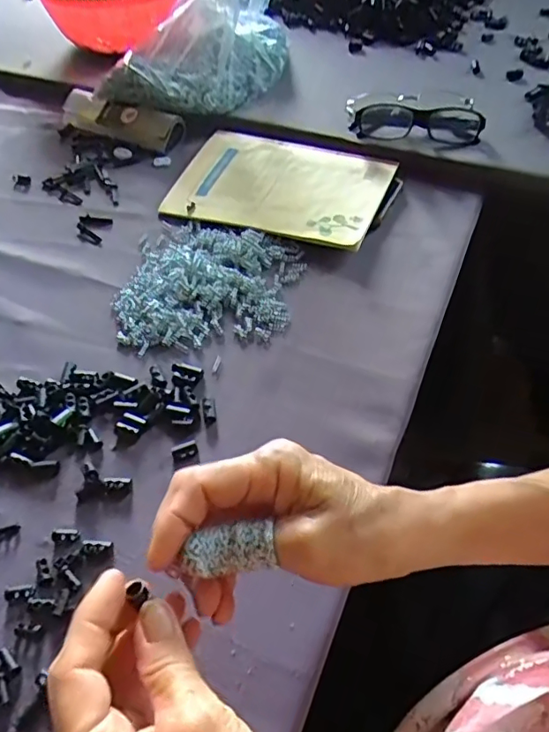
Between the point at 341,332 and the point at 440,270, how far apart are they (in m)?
0.116

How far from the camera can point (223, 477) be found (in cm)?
24.0

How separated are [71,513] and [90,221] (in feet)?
1.035

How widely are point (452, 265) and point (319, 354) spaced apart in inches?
6.26

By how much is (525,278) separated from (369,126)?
23.0 centimetres

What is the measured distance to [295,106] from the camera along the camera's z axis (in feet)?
2.233

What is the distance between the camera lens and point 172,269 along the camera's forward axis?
19.05 inches

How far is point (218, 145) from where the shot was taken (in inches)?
24.14

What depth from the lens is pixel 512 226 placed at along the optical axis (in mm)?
532

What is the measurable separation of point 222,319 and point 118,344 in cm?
8.7

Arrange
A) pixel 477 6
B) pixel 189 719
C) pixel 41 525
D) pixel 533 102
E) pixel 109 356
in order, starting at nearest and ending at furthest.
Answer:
pixel 189 719, pixel 41 525, pixel 109 356, pixel 533 102, pixel 477 6

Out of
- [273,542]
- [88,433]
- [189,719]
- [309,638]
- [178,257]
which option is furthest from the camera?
[178,257]

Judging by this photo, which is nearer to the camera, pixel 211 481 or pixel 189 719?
pixel 189 719

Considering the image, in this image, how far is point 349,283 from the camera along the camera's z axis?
0.482 metres

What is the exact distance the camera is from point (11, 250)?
1.764ft

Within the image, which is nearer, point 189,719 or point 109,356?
point 189,719

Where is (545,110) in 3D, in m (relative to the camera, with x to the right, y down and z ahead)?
(0.290, -0.274, 0.591)

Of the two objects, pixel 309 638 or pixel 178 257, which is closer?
pixel 309 638

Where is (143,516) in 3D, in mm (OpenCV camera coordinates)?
(-85, 98, 357)

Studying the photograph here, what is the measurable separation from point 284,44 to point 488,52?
0.862ft

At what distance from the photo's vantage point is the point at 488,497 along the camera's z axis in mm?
270

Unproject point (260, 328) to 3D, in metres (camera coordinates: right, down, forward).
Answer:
(-0.011, -0.031, 0.450)

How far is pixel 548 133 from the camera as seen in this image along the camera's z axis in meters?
0.583
